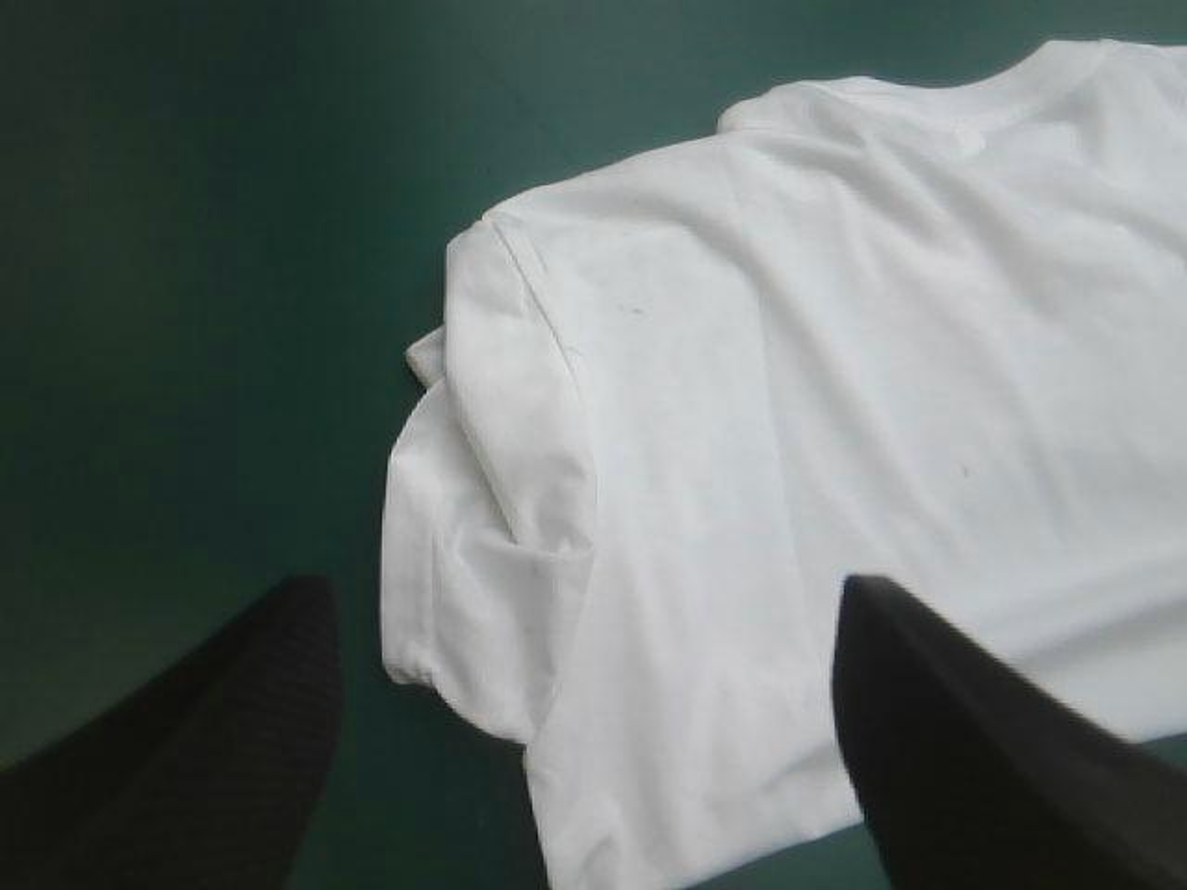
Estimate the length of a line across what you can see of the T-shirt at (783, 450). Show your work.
Actual span ≈ 32.9 cm
Endpoints: (783, 86), (783, 848)
Span in pixels = 848 − 86 = 762 px
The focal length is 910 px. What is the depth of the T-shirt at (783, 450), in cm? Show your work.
Depth = focal length × actual span / span in pixels = 910 × 32.9 / 762 = 39.3 cm
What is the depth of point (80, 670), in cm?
35.4
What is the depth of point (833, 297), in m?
0.405
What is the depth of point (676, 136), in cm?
43.0
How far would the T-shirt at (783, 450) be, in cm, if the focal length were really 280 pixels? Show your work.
Depth = focal length × actual span / span in pixels = 280 × 32.9 / 762 = 12.1 cm
